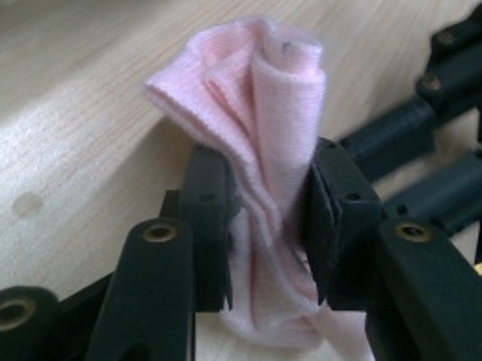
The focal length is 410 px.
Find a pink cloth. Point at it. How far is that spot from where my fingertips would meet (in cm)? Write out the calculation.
Where the fingertips would meet: at (260, 170), depth ≈ 11.4 cm
Pink cloth: at (241, 88), depth ≈ 8.7 cm
Ahead = object depth - fingertip depth = 8.7 - 11.4 = -2.7 cm
Right of the fingertips ≈ -0.6 cm
Down from the fingertips ≈ -1.9 cm
Total distance = √(ahead² + right² + down²) = √((-2.7)² + (-0.6)² + (-1.9)²) = 3.4 cm
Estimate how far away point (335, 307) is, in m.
0.080
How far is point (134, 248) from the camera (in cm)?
6.6
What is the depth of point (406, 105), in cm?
13.3
